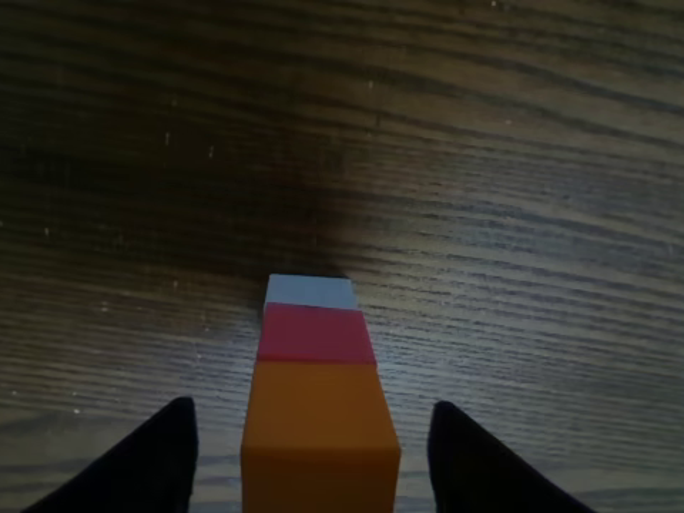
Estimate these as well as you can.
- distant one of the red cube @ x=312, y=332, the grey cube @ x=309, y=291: the grey cube
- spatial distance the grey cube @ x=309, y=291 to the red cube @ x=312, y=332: 3 cm
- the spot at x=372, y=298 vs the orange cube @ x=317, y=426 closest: the orange cube @ x=317, y=426
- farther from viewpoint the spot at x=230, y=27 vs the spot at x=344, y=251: the spot at x=344, y=251
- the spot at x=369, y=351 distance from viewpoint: 10 cm
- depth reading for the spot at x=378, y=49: 13 cm
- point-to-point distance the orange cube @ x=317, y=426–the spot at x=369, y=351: 3 cm
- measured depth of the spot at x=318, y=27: 13 cm
